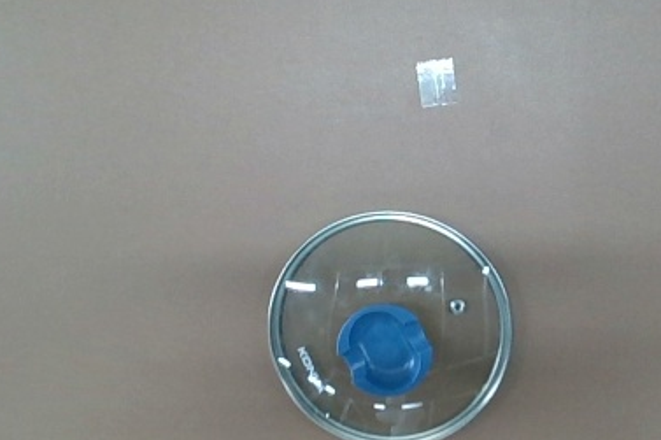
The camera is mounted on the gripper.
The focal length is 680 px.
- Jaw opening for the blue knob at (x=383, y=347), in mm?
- It measures about 52 mm.
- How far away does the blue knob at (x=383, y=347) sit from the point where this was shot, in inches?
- The camera is 16.9 in from the blue knob at (x=383, y=347).
